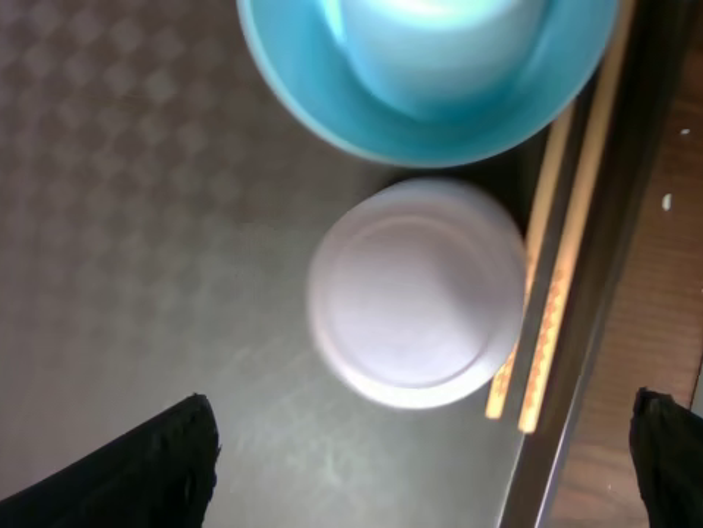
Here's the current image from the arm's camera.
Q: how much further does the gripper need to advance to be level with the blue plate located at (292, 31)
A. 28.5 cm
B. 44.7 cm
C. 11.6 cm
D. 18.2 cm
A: C
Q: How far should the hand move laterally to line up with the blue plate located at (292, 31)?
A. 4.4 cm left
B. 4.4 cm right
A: A
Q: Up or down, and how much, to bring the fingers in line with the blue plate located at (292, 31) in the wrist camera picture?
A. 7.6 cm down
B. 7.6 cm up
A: B
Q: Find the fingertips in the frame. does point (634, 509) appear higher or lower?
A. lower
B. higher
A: A
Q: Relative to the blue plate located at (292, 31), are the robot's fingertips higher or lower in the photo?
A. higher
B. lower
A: B
